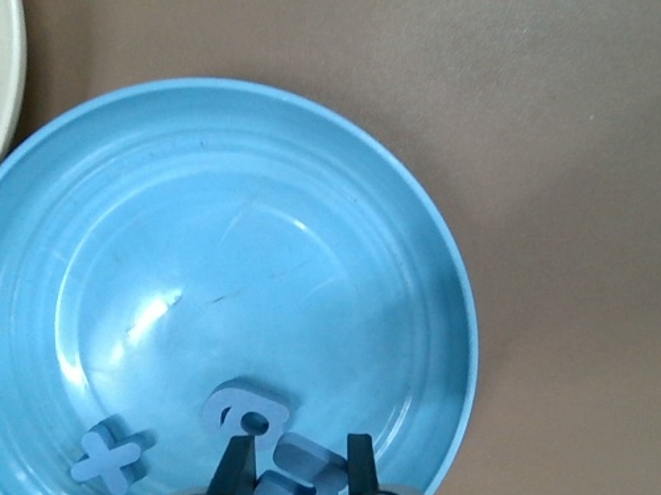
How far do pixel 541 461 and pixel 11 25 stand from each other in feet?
0.870

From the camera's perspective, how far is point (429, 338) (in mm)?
198

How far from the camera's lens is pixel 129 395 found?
0.211m

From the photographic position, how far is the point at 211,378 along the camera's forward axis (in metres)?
0.210

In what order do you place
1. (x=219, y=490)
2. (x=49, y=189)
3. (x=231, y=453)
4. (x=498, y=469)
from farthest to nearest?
(x=498, y=469)
(x=49, y=189)
(x=231, y=453)
(x=219, y=490)

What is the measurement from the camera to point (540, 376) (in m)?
0.212

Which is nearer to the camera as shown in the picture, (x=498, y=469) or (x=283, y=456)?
(x=283, y=456)

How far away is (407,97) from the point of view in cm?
20.4

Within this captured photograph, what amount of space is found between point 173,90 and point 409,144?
0.091 m

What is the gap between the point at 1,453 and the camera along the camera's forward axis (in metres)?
0.198

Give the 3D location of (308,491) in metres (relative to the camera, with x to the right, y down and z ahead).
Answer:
(-0.007, 0.075, 0.153)

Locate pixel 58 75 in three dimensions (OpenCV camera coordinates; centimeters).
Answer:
(-10.8, -6.8, 20.5)

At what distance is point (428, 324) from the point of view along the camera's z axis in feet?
0.649

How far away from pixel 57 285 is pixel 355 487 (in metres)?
0.150

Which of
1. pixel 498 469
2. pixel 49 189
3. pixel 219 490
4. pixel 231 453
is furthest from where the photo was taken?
pixel 498 469

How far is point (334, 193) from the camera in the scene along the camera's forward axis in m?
0.201

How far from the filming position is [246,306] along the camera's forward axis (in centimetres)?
20.8

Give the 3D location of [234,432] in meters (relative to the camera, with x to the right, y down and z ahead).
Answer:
(-0.039, 0.075, 0.204)

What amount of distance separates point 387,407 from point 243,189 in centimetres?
10.5

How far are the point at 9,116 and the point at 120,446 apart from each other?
13.2cm

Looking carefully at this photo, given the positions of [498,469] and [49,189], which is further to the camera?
[498,469]

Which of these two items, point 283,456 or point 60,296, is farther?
point 60,296

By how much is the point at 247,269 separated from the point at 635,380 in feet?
0.558
